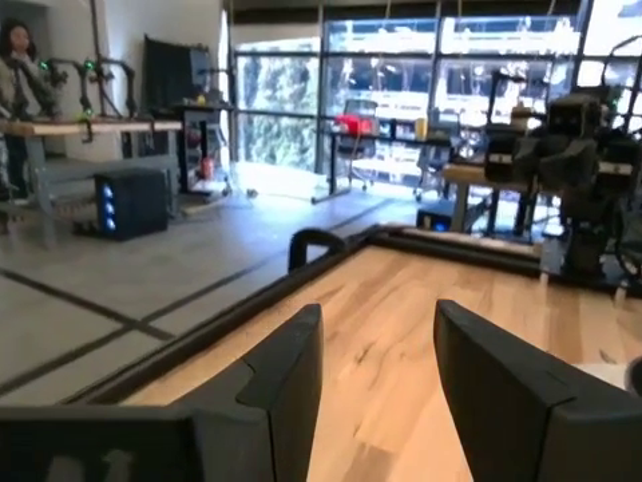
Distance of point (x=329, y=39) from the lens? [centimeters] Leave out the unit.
474.4
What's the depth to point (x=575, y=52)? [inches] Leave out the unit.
145.4
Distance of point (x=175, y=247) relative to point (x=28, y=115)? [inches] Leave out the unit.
51.9
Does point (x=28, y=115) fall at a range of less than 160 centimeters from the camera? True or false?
false
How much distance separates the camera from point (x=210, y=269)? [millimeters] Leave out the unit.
2891
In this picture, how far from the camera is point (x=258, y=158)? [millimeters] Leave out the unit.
5438
